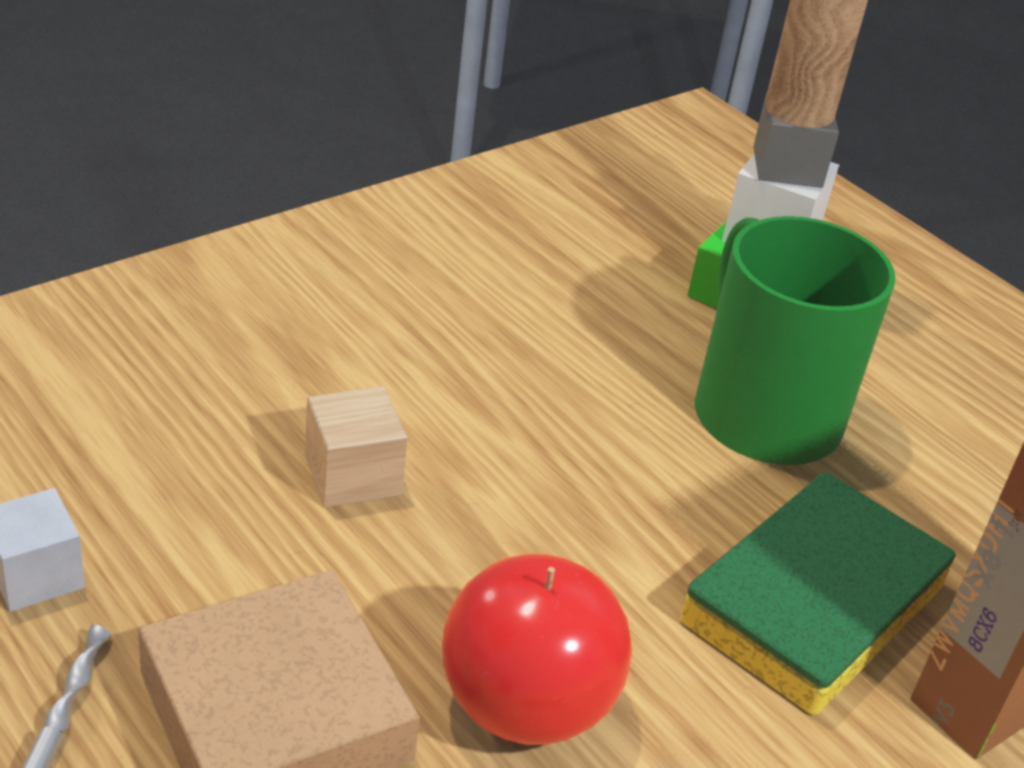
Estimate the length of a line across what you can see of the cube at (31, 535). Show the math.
Real size: about 4.4 cm
Endpoints: (21, 498), (50, 598)
Apparent size = sqrt((50 - 21)^2 + (598 - 498)^2) = 104 px
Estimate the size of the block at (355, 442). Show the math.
Real size: about 5.2 cm
Endpoints: (348, 391), (364, 500)
Apparent size = sqrt((364 - 348)^2 + (500 - 391)^2) = 110 px
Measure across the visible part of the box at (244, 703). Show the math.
Real size: about 8.9 cm
Endpoints: (165, 727), (386, 661)
Apparent size = sqrt((386 - 165)^2 + (727 - 661)^2) = 231 px
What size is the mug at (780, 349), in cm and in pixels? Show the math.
Real size: about 12.5 cm
Endpoints: (745, 455), (824, 221)
Apparent size = sqrt((824 - 745)^2 + (455 - 221)^2) = 247 px
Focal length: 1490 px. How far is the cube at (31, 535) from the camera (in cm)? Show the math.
Depth = focal length * real size / apparent size = 1490 * 4.4 / 104 = 63.0 cm
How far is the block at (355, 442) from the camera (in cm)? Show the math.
Depth = focal length * real size / apparent size = 1490 * 5.2 / 110 = 70.4 cm
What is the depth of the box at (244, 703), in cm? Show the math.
Depth = focal length * real size / apparent size = 1490 * 8.9 / 231 = 57.4 cm
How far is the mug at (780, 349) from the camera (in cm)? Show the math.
Depth = focal length * real size / apparent size = 1490 * 12.5 / 247 = 75.4 cm
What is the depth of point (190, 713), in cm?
56.0
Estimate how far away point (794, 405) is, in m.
0.729
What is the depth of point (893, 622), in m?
0.655
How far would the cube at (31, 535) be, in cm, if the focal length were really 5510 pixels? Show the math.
Depth = focal length * real size / apparent size = 5510 * 4.4 / 104 = 233.1 cm
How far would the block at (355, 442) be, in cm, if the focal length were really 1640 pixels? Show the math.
Depth = focal length * real size / apparent size = 1640 * 5.2 / 110 = 77.5 cm
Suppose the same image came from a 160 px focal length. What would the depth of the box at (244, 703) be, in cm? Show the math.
Depth = focal length * real size / apparent size = 160 * 8.9 / 231 = 6.2 cm
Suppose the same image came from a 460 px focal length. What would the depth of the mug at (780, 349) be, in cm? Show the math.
Depth = focal length * real size / apparent size = 460 * 12.5 / 247 = 23.3 cm
